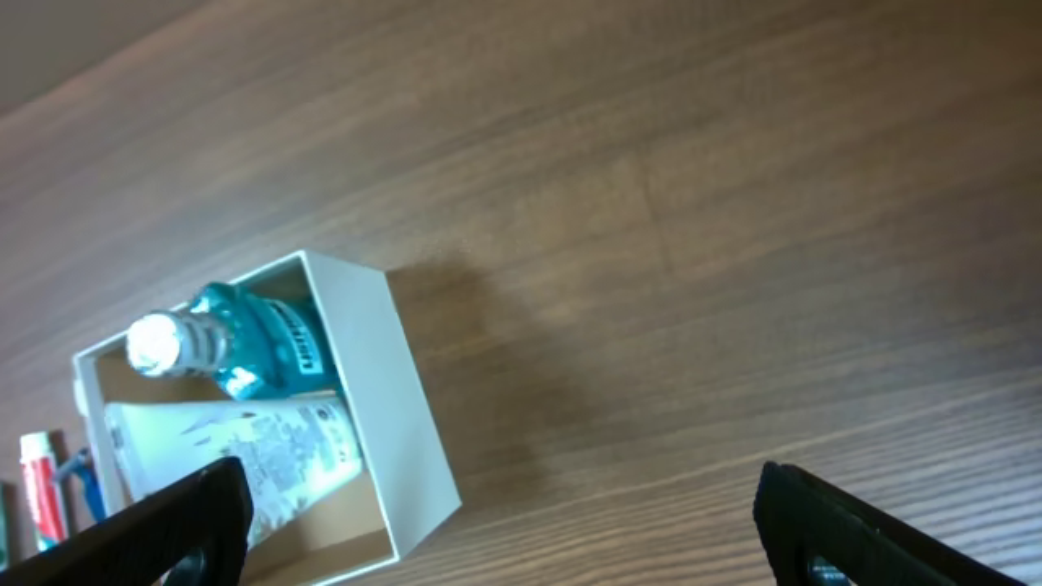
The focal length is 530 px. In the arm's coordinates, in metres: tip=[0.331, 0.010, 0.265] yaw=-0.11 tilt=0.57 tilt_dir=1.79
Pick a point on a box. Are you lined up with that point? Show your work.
Box: pixel (363, 528)
Spot straight below the gripper: (599, 385)
Error right in the image: about -0.176 m
Error up in the image: about -0.110 m
Image right, in the arm's axes = (cos(yaw), sin(yaw)) = (cos(-0.11), sin(-0.11)) = (0.994, -0.110)
Image up, in the arm's axes = (-sin(yaw), cos(yaw)) = (0.110, 0.994)
Move = error right * image right + error up * image up = -0.176 * (0.994, -0.110) + (-0.110) * (0.110, 0.994) = (-0.187, -0.090) m
New position = tip + move = (0.331, 0.010) + (-0.187, -0.090) = (0.144, -0.080) m
Length of the move = sqrt((-0.187)^2 + (-0.090)^2) = 0.208 m
Lined up (within 0.02 m)? 0.208 >= 0.02, so no
